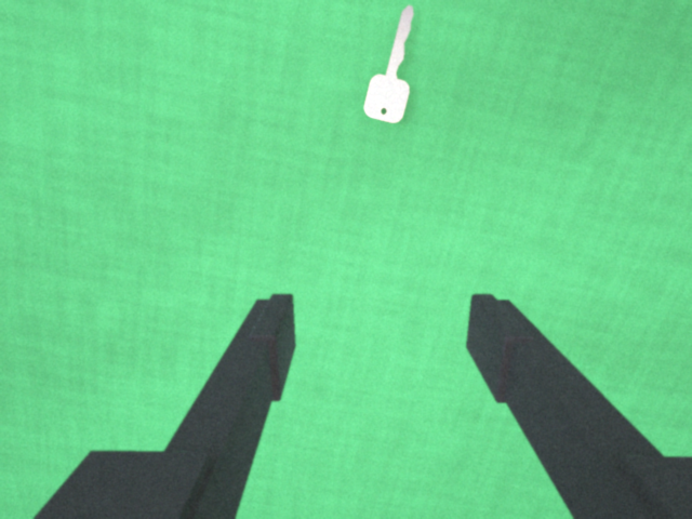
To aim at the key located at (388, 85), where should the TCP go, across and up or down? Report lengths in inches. right by 0.3 inches, then up by 3.5 inches
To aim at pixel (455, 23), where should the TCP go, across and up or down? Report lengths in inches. right by 1.6 inches, then up by 4.6 inches
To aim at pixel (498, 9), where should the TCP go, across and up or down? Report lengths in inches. right by 2.4 inches, then up by 4.8 inches
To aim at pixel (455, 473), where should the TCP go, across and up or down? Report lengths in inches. right by 2.6 inches, then down by 6.8 inches
